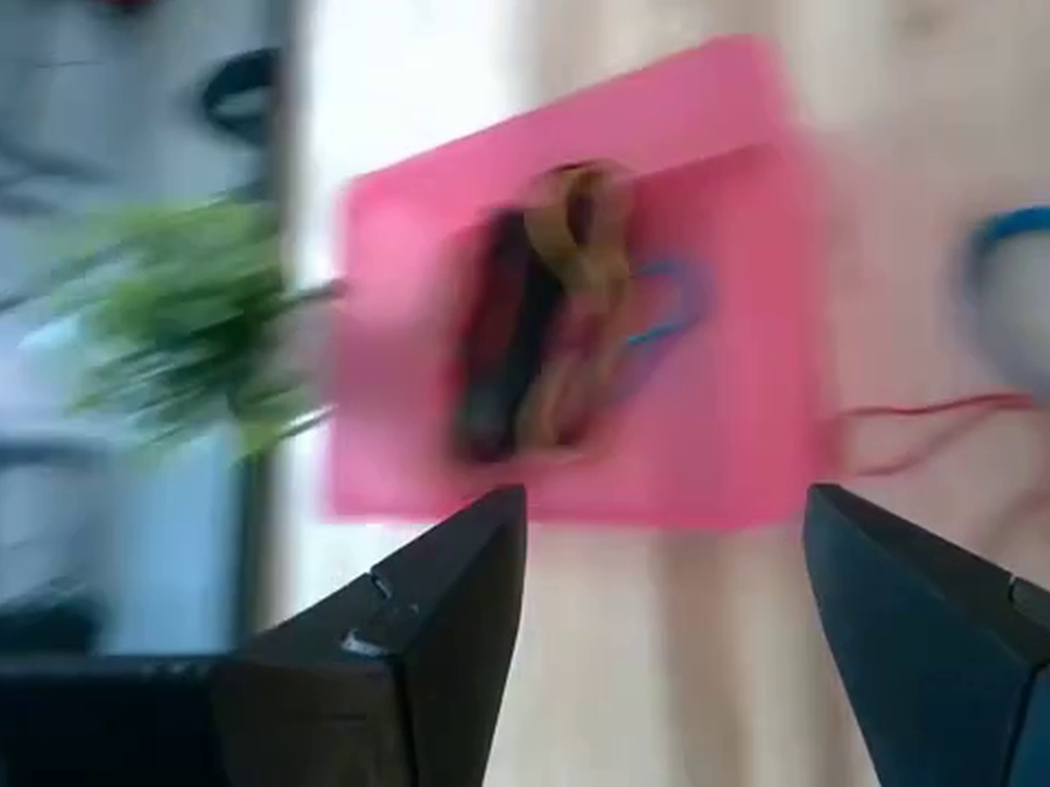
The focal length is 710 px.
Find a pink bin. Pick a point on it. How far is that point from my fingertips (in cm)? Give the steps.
Where the fingertips would meet: at (682, 522), depth: about 11.0 cm
Pink bin: at (706, 459), depth: about 32.0 cm
Ahead = object depth - fingertip depth = 32.0 - 11.0 = 21.0 cm
Right of the fingertips: about 3.0 cm
Down from the fingertips: about 0.8 cm
Distance = sqrt(ahead^2 + right^2 + down^2) = sqrt(21.0^2 + 3.0^2 + 0.8^2) = 21.2 cm
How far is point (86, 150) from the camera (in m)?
2.926
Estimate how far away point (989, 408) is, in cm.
26.1
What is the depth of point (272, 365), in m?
0.395
